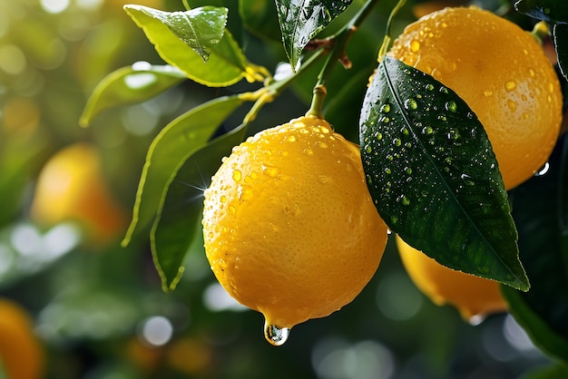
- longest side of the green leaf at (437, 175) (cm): 8.1
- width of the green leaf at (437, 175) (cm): 4.1
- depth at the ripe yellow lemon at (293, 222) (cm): 35.1
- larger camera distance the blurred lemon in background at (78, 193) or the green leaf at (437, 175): blurred lemon in background
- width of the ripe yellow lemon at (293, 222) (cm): 6.0
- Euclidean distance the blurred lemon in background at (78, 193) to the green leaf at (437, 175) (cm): 50.3
